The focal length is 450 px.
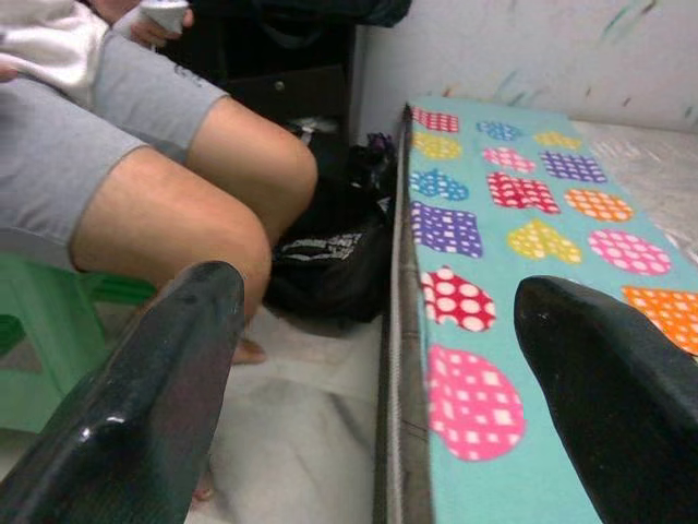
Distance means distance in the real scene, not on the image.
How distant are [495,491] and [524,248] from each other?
42.6 cm

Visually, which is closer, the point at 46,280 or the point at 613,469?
the point at 613,469

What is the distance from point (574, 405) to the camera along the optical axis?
0.259 feet

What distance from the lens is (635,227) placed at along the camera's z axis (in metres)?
0.81

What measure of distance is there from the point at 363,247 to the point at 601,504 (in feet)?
2.96

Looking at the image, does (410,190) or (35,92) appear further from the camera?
(410,190)

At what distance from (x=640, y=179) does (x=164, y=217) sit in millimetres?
1017

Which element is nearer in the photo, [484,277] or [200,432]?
[200,432]

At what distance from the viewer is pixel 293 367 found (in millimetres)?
987

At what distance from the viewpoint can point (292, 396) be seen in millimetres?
928

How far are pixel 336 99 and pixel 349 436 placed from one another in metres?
0.72

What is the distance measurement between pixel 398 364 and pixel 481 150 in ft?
2.11

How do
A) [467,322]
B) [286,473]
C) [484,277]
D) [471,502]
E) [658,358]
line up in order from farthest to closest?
[286,473] > [484,277] > [467,322] > [471,502] > [658,358]

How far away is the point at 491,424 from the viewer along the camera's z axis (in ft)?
1.46

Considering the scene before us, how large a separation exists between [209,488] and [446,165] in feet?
2.50

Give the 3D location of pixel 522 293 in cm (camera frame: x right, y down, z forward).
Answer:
(3.8, 0.7, 10.0)

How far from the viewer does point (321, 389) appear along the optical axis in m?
0.95

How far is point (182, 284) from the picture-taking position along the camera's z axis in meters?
0.08

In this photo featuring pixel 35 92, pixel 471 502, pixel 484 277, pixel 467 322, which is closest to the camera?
pixel 471 502

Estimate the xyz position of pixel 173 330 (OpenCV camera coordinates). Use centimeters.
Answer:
(-2.7, 1.1, 6.8)

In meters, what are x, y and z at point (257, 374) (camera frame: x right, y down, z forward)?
(-0.204, 0.245, 0.961)

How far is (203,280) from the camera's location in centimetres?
8.6

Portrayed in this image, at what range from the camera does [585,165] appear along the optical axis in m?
1.02
